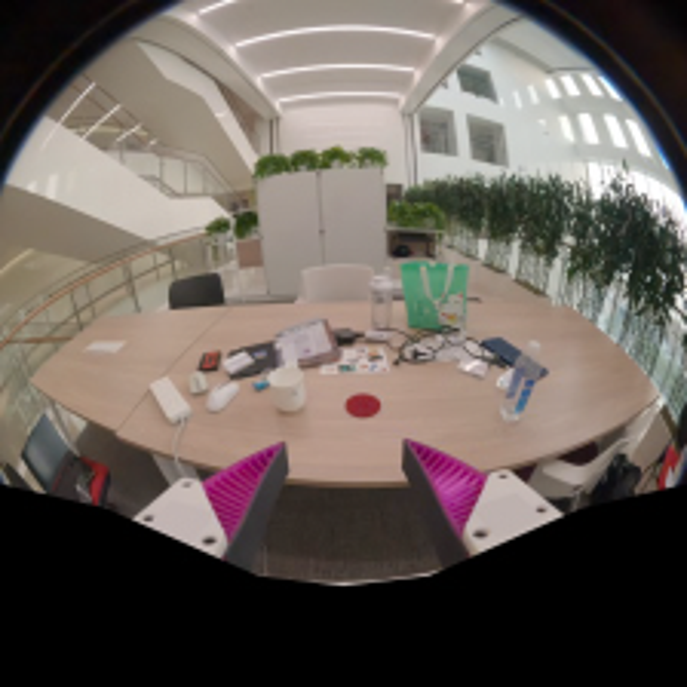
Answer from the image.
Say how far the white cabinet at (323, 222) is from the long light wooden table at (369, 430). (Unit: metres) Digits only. 2.879
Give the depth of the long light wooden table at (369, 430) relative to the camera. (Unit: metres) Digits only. 0.598
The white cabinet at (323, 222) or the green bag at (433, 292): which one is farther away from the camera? white cabinet
